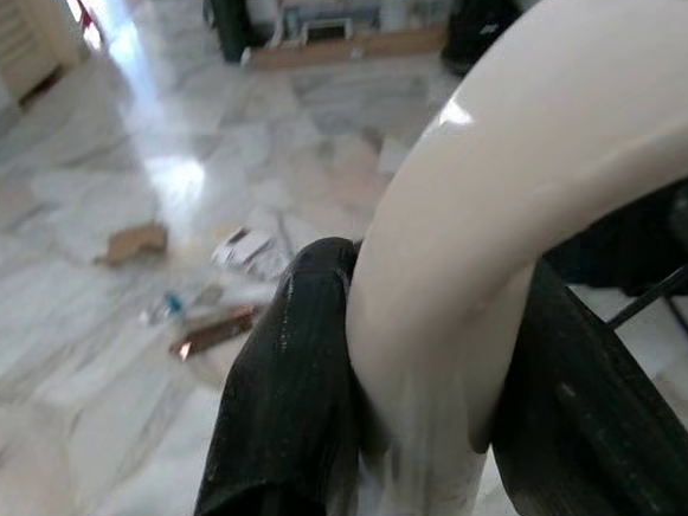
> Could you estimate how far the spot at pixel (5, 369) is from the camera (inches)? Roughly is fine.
41 in
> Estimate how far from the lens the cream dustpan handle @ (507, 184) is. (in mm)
62 mm
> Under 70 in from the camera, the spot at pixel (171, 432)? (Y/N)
Y
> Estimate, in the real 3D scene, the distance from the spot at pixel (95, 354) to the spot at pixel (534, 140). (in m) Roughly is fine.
1.16 m
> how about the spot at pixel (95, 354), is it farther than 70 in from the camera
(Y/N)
N
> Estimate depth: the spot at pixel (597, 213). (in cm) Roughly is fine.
6 cm
